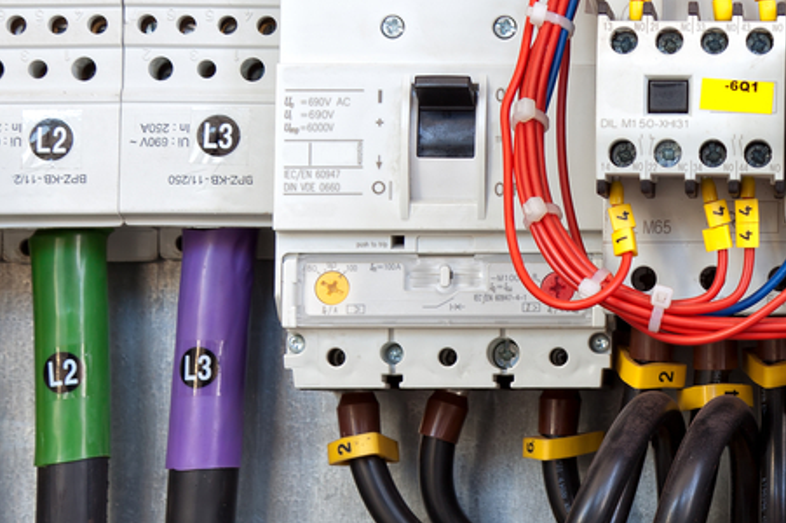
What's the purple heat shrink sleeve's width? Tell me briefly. Approximately 2.6 cm.
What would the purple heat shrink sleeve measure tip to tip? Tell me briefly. Around 9.1 cm long.
